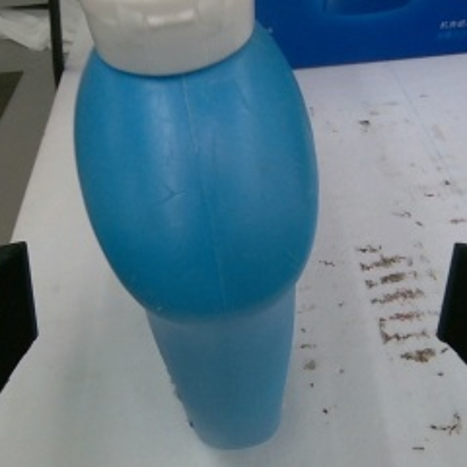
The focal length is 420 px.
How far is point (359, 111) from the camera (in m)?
0.328
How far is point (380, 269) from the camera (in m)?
0.243
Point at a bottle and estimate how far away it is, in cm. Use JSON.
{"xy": [203, 216], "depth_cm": 8.0}
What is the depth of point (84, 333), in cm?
23.9
